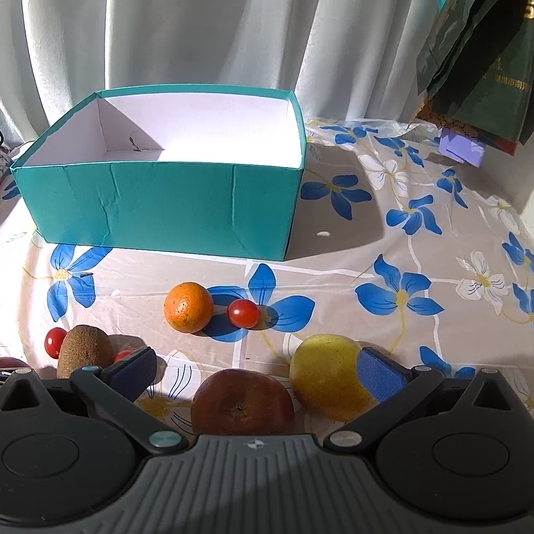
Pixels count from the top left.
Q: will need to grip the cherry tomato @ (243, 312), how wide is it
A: The width across the cherry tomato @ (243, 312) works out to 2.8 cm.
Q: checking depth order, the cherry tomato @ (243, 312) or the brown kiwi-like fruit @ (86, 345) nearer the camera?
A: Between the cherry tomato @ (243, 312) and the brown kiwi-like fruit @ (86, 345), the lens is nearest to the brown kiwi-like fruit.
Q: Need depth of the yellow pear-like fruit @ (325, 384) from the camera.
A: From where the picture was taken, the yellow pear-like fruit @ (325, 384) is about 19.6 cm away.
